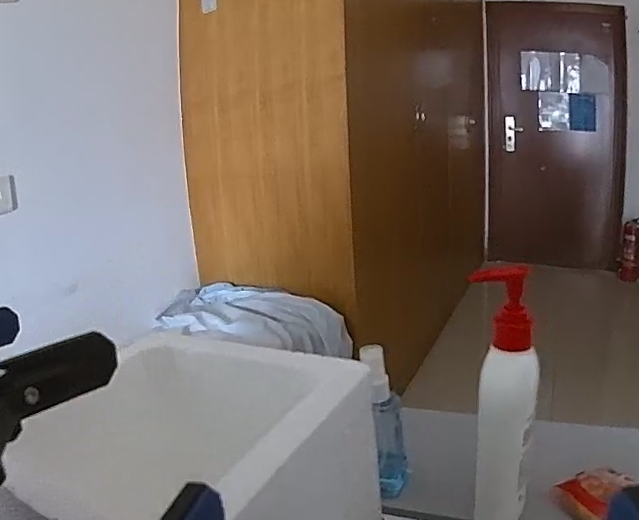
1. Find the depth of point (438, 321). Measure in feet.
8.2
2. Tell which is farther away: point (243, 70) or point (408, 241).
point (408, 241)
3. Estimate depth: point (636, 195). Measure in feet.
10.3
